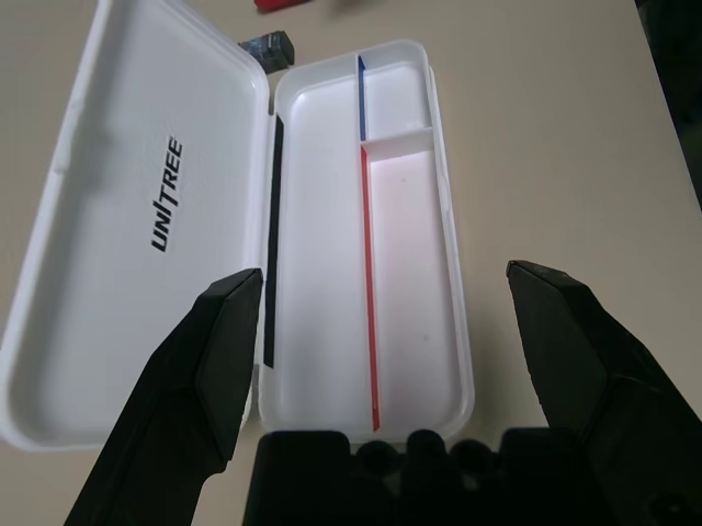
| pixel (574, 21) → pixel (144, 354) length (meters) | 0.260 |
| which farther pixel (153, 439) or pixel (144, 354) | pixel (144, 354) |
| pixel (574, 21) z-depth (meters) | 0.226 |
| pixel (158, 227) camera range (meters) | 0.174 |
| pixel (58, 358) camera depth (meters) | 0.134 |
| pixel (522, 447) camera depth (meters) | 0.063 |
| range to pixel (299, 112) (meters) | 0.245 |
